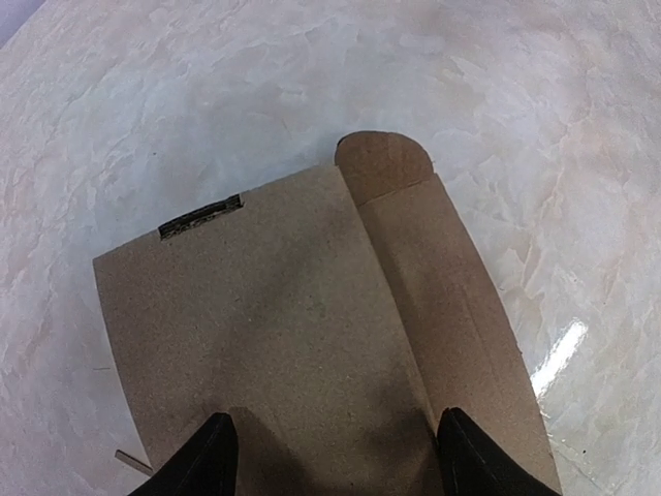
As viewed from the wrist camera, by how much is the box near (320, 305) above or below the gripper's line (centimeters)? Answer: 2.7cm up
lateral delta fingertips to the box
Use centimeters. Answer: 0.4cm to the left
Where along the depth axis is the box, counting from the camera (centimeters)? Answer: 10.3cm
